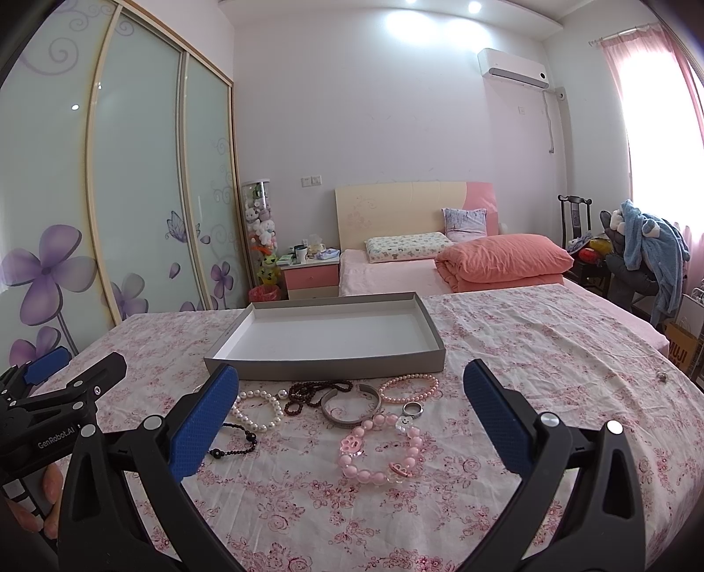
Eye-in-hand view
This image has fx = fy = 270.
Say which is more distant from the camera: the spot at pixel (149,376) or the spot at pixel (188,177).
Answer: The spot at pixel (188,177).
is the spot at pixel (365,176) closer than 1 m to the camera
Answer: No.
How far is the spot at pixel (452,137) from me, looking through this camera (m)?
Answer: Approx. 2.12 m.
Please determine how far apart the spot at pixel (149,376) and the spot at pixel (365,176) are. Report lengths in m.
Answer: Approx. 2.25 m.
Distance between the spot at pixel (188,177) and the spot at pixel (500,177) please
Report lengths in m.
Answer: Approx. 2.65 m.
